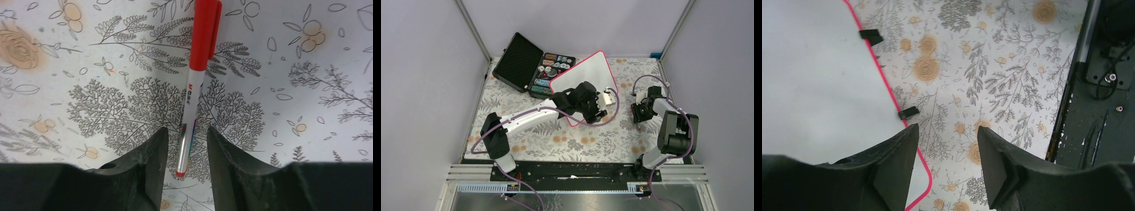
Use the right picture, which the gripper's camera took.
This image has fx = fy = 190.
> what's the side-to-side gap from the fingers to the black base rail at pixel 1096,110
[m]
0.245 right
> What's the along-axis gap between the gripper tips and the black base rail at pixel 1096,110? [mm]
114
